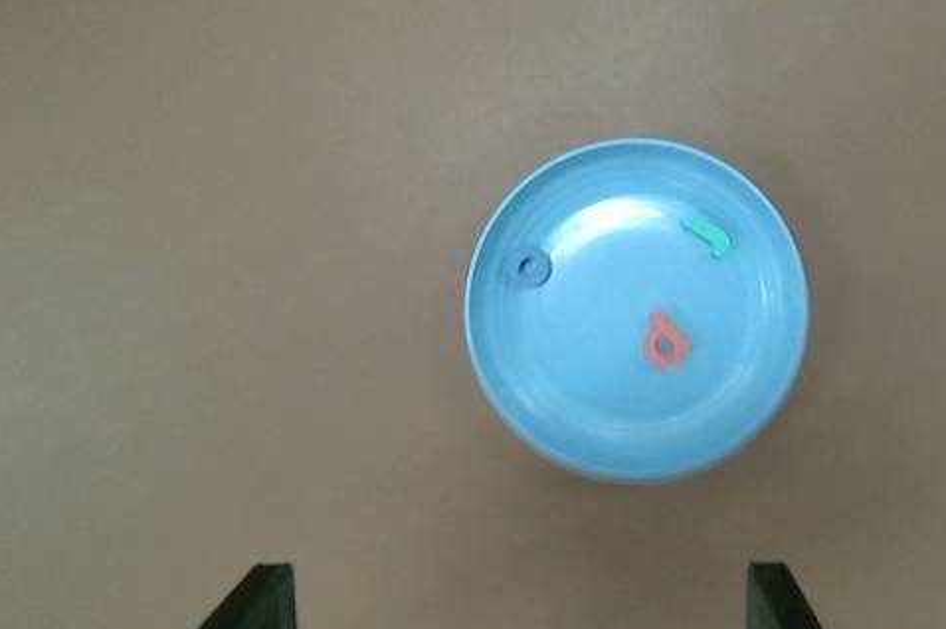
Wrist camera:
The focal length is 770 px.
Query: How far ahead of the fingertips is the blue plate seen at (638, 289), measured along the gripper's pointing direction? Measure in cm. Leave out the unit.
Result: 30.3
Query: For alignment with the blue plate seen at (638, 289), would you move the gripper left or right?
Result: right
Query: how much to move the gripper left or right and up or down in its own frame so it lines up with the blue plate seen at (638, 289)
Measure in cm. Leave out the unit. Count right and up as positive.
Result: 5.0, 3.6
